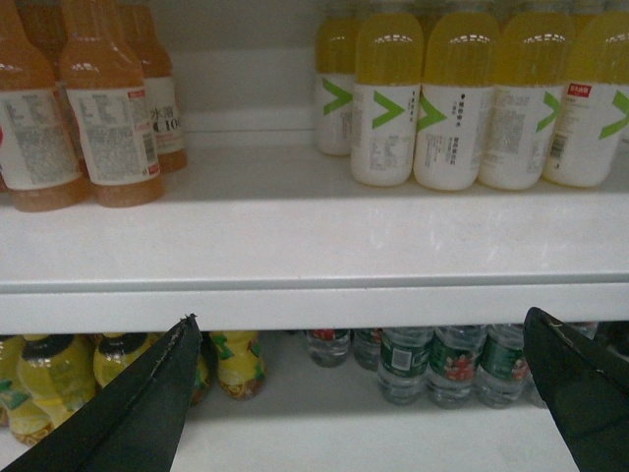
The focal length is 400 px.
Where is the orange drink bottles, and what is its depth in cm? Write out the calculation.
Pixel: (109, 108)
Edge pixels: (72, 110), (144, 90)
Span in pixels = √((144 - 72)² + (110 - 90)²) = 75 px
Physical span ≈ 6.1 cm
Depth = focal length × physical span / span in pixels = 400 × 6.1 / 75 = 32.5 cm
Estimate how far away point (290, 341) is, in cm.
64.5
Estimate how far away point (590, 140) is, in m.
0.379
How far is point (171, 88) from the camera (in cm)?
44.3
